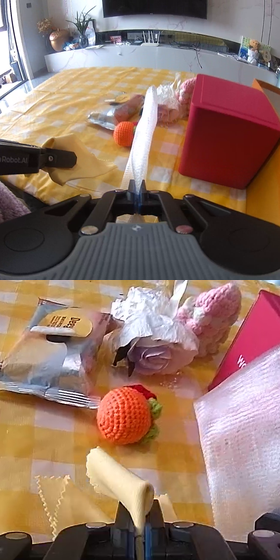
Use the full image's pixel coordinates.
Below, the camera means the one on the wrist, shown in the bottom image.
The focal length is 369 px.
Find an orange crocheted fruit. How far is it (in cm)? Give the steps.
Pixel: (124, 415)
Endpoints: (96, 419), (161, 410)
Size in the image = √((161 − 96)² + (419 − 410)²) = 66 px
True size ≈ 4.7 cm
Depth = focal length × true size ÷ size in the image = 369 × 4.7 ÷ 66 = 26.3 cm
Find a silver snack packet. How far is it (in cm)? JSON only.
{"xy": [47, 359], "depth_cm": 26.6}
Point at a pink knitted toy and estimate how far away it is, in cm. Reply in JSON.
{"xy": [216, 313], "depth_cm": 33.7}
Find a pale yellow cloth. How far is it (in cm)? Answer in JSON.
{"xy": [121, 482], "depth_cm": 13.6}
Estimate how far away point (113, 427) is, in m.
0.26
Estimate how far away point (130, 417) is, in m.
0.25
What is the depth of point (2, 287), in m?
0.37
